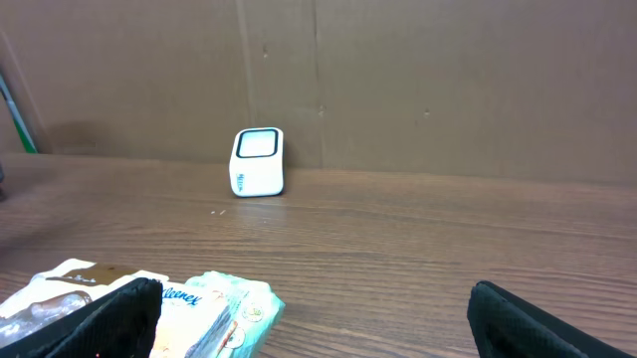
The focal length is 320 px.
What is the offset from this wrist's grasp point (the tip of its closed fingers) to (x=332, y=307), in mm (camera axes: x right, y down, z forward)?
(18, 98, 232)

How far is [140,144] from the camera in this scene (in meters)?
0.770

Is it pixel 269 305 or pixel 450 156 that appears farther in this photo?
pixel 450 156

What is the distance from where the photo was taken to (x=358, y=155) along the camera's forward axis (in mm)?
632

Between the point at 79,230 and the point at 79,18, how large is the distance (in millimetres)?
478

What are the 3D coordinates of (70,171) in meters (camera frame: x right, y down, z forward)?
(-0.552, -0.014, 0.720)

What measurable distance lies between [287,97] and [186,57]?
0.733ft

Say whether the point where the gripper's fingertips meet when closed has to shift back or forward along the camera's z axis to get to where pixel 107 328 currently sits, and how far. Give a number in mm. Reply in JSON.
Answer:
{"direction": "back", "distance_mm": 22}

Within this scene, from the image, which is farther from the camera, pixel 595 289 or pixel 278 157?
pixel 278 157

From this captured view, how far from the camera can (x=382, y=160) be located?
0.623 metres

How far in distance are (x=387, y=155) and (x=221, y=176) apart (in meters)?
0.329

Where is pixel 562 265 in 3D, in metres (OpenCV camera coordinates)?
(0.283, 0.100, 0.366)

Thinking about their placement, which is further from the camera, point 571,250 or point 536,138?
point 536,138

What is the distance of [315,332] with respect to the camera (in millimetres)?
302

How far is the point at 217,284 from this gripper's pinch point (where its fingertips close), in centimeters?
12.9

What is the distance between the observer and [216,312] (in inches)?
6.61

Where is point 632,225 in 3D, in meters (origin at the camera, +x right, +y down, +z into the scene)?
(0.424, 0.064, 0.428)

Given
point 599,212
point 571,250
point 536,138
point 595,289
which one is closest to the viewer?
point 595,289

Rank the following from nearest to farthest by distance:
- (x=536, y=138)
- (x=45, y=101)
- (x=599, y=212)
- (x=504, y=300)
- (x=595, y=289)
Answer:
(x=504, y=300), (x=595, y=289), (x=599, y=212), (x=536, y=138), (x=45, y=101)

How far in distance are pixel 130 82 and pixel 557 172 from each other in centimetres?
86.0

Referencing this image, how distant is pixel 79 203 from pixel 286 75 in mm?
439

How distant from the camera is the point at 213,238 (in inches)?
17.79

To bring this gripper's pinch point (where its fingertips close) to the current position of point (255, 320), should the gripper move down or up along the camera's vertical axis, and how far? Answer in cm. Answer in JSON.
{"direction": "down", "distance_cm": 4.8}

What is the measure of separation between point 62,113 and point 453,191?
0.919 m

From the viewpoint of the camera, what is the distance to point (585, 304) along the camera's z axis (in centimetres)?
31.4

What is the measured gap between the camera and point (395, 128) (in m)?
0.591

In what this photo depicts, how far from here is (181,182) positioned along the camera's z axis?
0.630 meters
